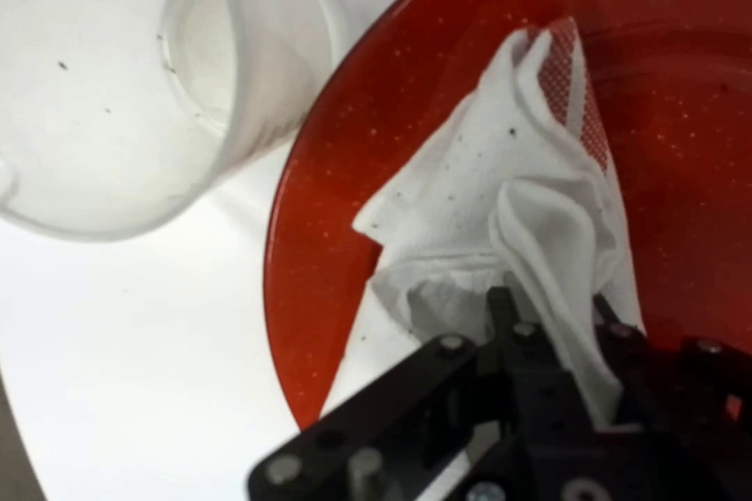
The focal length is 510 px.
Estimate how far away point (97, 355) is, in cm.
23.4
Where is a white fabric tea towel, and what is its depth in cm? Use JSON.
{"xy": [530, 225], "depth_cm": 14.5}
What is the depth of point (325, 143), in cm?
15.8
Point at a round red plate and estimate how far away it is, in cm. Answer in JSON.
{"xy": [741, 84], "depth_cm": 15.7}
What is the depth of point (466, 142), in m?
0.152
